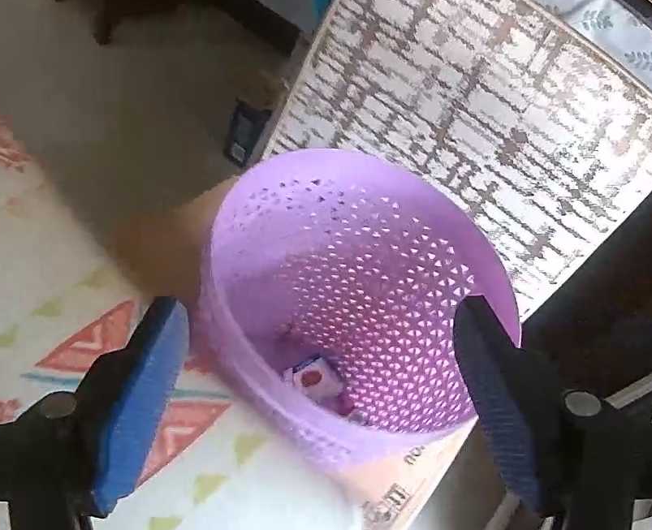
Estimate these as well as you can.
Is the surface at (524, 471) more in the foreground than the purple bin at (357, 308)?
yep

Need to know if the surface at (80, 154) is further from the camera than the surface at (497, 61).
yep

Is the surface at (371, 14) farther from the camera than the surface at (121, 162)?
nope

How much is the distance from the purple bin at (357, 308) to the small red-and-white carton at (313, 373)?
approx. 78 mm

